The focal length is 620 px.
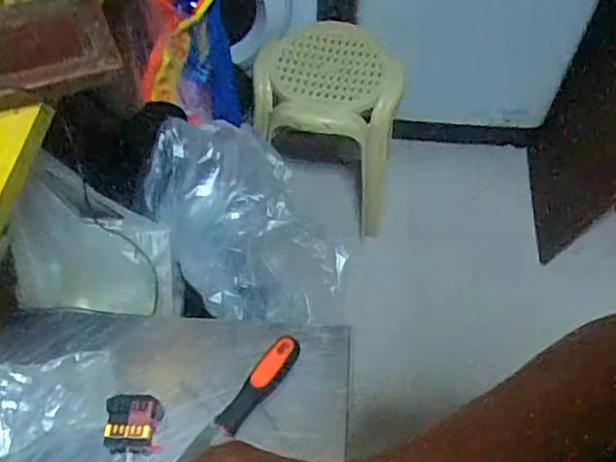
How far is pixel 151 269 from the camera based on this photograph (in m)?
0.759

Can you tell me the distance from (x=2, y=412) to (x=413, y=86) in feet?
3.163

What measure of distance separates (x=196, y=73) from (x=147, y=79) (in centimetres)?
8.4

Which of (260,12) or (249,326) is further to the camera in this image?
(260,12)

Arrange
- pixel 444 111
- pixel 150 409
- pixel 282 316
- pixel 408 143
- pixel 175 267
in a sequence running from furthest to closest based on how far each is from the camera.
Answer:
1. pixel 408 143
2. pixel 444 111
3. pixel 282 316
4. pixel 175 267
5. pixel 150 409

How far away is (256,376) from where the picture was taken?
0.588 meters

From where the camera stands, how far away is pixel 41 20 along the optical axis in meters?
0.506

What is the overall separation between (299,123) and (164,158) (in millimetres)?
488

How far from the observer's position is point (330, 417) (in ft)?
1.976

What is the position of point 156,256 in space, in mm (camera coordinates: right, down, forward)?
(-182, 30, 767)

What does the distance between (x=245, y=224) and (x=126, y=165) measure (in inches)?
6.55

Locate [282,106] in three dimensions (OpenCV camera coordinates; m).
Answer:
(-0.048, -0.242, 1.213)

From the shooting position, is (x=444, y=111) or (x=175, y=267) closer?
(x=175, y=267)

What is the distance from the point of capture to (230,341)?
24.73 inches

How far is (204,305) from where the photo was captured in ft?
2.793

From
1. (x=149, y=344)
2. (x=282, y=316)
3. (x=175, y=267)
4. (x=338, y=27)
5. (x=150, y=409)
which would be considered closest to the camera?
(x=150, y=409)

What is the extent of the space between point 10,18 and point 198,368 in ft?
1.126

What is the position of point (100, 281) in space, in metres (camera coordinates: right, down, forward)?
(-0.229, 0.056, 0.711)

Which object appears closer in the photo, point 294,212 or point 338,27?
point 294,212

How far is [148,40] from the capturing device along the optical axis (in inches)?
36.30

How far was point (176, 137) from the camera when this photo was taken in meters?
0.801

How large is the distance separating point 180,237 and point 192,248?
2.2cm

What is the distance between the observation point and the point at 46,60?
52.9 centimetres
